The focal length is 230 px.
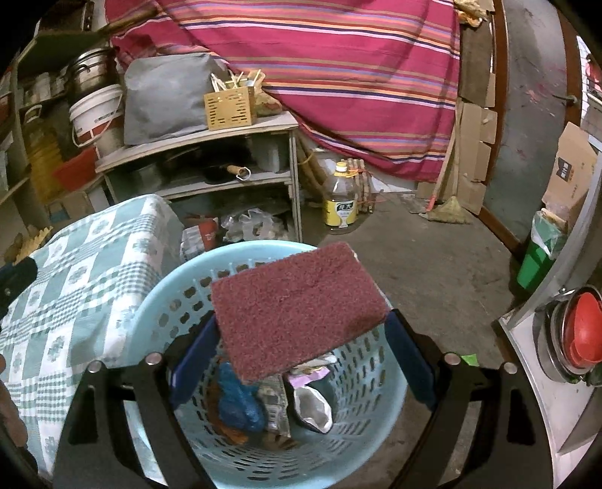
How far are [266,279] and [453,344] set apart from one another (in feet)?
2.648

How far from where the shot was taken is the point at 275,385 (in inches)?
10.67

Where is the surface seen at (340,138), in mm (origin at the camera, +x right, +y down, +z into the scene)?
(189, -533, 1047)

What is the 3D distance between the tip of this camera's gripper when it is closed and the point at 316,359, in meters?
0.208

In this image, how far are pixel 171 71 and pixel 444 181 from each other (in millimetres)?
1478

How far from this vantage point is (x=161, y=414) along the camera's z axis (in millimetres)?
44

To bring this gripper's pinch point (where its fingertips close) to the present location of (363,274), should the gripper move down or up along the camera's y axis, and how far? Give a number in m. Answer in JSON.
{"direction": "up", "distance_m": 0.022}

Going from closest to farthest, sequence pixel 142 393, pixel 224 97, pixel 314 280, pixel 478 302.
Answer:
1. pixel 142 393
2. pixel 314 280
3. pixel 224 97
4. pixel 478 302

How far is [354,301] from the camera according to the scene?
112 millimetres

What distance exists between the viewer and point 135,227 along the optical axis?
0.337 metres

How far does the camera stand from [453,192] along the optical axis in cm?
122.1

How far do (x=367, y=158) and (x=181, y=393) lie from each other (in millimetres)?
1242

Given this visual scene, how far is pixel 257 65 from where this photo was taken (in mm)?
737

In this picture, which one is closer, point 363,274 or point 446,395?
point 446,395

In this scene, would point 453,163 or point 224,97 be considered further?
point 453,163

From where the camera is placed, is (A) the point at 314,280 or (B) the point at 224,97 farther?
(B) the point at 224,97

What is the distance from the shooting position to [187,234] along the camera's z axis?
90.6cm

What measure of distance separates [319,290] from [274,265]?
28 millimetres

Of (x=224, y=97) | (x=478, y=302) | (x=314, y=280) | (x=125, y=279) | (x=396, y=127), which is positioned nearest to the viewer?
(x=314, y=280)

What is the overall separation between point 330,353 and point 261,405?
12.3cm

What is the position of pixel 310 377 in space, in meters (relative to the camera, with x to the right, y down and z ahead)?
(0.011, 0.177, 0.278)

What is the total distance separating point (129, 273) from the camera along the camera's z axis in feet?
0.814

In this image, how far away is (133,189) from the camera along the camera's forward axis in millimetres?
767

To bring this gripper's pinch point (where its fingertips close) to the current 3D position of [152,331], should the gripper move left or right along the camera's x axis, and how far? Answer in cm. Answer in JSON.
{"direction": "left", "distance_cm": 14.9}

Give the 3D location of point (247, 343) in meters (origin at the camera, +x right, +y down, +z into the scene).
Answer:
(-0.025, 0.044, 0.097)

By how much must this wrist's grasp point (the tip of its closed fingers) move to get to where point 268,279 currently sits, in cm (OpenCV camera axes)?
(-1.8, -2.0, -1.1)

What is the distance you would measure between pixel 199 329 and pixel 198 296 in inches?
6.81
